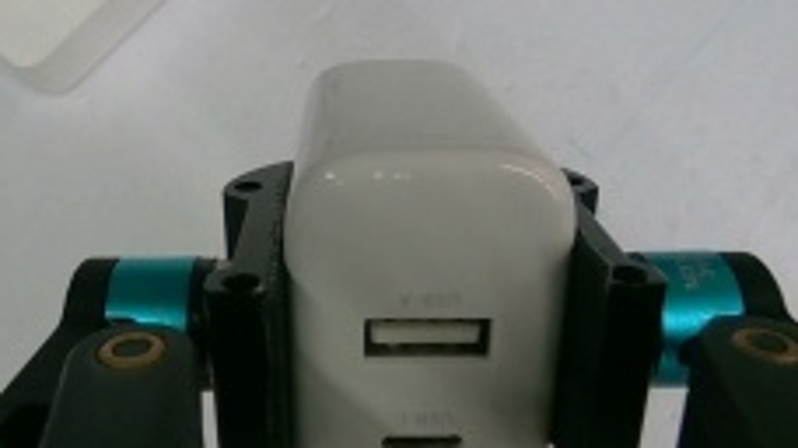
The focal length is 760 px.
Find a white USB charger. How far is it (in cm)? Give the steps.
Location: (428, 316)
Opposite edges: (295, 306), (561, 306)
Size in pixels = 561 - 295 = 266 px
Physical size ≈ 3.1 cm
Distance = focal length * physical size / size in pixels = 760 * 3.1 / 266 = 8.9 cm
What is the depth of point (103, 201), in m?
0.262
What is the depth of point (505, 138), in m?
0.089
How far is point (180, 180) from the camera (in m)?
0.264
